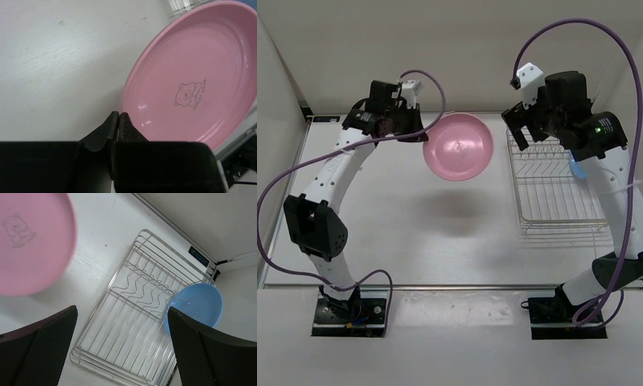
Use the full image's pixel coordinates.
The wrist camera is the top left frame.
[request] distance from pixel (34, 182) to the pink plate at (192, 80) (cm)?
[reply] 18.7 cm
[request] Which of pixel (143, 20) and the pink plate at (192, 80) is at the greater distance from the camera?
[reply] pixel (143, 20)
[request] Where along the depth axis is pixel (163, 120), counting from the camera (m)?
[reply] 0.196 m
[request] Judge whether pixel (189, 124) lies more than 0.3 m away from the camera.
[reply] no
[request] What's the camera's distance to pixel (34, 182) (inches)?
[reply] 1.1 in
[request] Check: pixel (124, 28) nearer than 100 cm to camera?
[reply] yes
